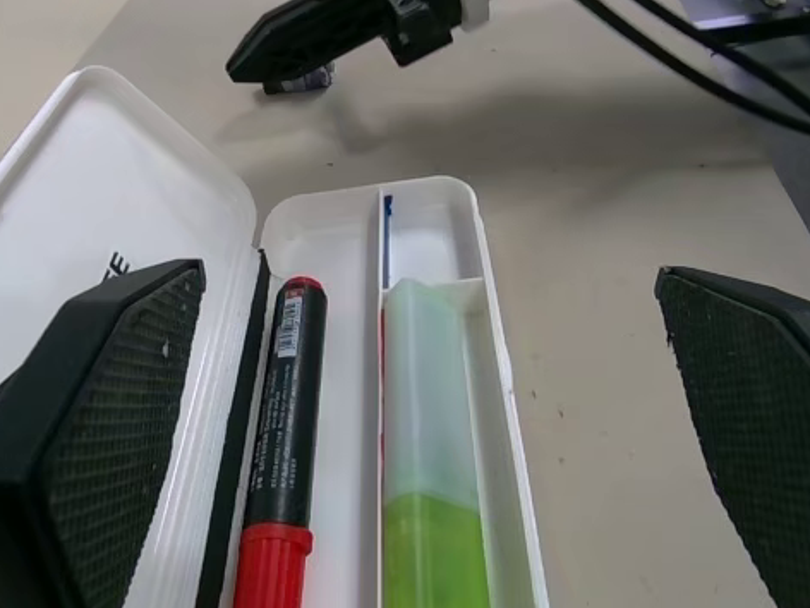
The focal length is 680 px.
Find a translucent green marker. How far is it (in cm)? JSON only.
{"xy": [435, 571], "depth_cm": 16.5}
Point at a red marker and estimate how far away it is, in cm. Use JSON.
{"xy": [275, 545], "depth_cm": 17.8}
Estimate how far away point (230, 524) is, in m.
0.189
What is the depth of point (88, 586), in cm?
6.5
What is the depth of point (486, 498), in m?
0.194
